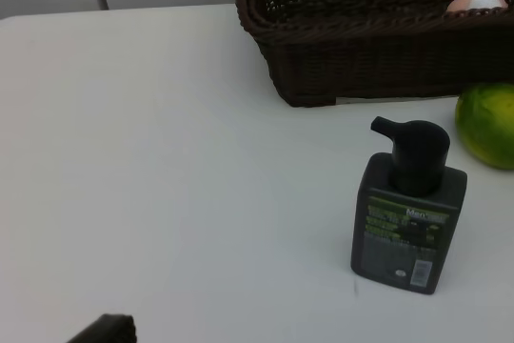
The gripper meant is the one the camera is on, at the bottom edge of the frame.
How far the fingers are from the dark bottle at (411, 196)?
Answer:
232 mm, roughly.
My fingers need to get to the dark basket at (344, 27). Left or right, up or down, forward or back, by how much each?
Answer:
Head 26 mm right, 14 mm up and 368 mm forward.
